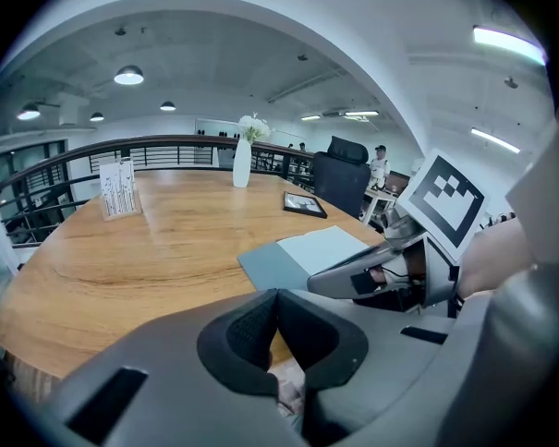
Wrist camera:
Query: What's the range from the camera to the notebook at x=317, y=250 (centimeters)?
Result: 29.0 centimeters
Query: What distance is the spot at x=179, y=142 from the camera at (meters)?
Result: 0.750 meters
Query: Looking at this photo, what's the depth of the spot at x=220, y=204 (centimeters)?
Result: 40.6 centimeters
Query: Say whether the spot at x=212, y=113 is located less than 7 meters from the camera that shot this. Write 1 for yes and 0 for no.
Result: 1
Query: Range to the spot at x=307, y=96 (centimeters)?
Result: 404.9 centimeters
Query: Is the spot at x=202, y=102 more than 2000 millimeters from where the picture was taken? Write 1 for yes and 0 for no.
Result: 1
